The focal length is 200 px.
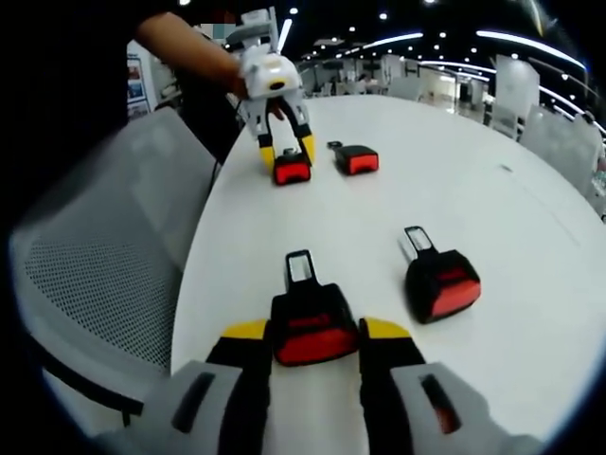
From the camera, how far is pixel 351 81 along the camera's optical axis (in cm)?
433.4

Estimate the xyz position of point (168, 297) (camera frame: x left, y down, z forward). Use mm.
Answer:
(153, 70, 169)

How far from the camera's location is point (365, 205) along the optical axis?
22.2 centimetres

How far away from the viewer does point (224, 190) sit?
30.3 cm

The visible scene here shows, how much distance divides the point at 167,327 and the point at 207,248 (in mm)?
99

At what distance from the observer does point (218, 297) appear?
15.4 centimetres

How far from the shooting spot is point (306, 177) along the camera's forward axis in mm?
274

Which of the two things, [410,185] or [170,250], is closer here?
[170,250]

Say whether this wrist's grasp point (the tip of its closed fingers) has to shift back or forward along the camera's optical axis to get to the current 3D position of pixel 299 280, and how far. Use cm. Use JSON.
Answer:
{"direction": "forward", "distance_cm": 2.8}

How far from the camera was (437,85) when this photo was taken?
371.9cm

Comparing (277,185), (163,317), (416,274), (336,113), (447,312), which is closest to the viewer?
(447,312)

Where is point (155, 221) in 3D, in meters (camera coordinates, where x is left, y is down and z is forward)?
(0.200, -0.015, 0.204)

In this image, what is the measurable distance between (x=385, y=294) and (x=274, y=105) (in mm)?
316

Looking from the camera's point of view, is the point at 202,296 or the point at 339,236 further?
the point at 339,236

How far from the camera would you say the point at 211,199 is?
285 millimetres

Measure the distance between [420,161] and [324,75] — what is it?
20.863ft

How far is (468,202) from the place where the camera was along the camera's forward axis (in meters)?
0.204

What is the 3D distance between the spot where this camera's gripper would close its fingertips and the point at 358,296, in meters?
0.039

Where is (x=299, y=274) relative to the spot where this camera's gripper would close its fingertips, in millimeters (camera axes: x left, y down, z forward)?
(12, -28, 33)

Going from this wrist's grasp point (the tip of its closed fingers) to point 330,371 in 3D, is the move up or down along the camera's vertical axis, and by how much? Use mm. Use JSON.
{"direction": "down", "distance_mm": 25}

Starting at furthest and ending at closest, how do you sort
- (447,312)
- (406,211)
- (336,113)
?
(336,113) → (406,211) → (447,312)

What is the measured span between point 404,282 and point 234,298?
5.48 inches

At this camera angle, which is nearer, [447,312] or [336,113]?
[447,312]

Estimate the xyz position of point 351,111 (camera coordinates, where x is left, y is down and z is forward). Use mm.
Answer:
(-177, -504, 711)

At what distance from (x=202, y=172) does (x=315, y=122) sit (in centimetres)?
42.1

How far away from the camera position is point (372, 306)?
0.133 m

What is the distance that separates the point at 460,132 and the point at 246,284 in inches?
29.84
